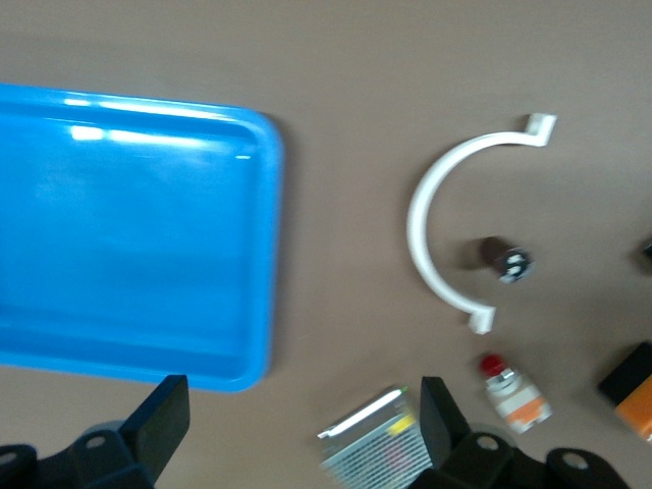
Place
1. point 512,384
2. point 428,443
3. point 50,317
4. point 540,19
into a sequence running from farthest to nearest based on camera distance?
point 50,317
point 512,384
point 540,19
point 428,443

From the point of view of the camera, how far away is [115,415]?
1.419 ft

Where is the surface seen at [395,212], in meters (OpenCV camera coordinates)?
(0.061, -0.034, 0.366)

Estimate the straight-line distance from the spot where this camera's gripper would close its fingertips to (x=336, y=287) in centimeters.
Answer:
22.3

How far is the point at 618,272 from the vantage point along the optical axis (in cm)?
37.1

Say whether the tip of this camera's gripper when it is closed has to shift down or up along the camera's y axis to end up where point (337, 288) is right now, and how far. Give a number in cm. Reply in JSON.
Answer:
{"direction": "up", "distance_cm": 2.3}

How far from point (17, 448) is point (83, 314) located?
34.9 centimetres

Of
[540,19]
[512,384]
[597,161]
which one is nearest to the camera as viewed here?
[540,19]

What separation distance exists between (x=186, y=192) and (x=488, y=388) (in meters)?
0.347

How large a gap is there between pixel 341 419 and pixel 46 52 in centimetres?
44.7

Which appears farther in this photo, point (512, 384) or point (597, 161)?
point (512, 384)

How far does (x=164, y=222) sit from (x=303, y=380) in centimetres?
21.1

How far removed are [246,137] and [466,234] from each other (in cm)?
21.8

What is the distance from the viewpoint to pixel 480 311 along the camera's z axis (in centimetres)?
36.0

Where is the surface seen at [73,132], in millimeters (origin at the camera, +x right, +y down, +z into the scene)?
(-233, -106, 358)

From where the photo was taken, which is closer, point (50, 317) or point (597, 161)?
point (597, 161)

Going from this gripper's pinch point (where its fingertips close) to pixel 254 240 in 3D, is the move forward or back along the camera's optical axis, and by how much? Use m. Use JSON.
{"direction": "forward", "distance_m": 0.208}

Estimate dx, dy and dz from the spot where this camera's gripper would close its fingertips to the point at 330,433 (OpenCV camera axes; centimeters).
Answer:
(1.2, 13.3, 25.1)

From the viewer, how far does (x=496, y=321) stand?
0.388m

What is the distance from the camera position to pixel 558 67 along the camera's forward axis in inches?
12.99

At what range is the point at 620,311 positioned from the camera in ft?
1.248

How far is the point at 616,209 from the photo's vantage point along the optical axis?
0.357 m

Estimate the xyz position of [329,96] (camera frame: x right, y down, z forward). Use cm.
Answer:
(0.0, -13.3, 34.3)

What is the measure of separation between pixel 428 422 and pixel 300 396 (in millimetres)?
303

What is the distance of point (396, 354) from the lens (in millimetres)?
401

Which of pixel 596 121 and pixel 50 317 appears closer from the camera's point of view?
pixel 596 121

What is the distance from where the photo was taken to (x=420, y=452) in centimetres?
38.6
